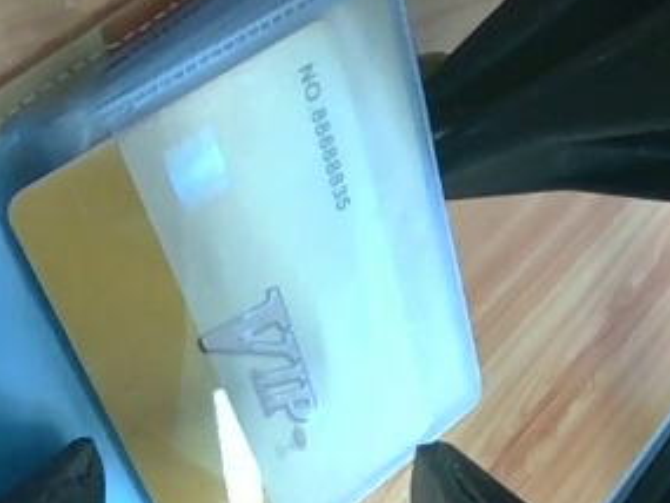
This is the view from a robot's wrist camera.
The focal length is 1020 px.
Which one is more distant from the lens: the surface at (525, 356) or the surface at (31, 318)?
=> The farther one is the surface at (525, 356).
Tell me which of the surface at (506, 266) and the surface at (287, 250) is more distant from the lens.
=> I'd go with the surface at (506, 266).
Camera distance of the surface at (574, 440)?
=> Maybe 31.6 centimetres.
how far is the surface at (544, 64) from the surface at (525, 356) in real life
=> About 12.9 centimetres, straight-line.
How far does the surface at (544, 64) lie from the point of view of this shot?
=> Depth: 16.1 centimetres.
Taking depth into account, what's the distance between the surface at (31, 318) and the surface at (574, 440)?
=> approx 22.2 centimetres
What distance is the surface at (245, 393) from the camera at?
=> I'd estimate 16.1 centimetres.
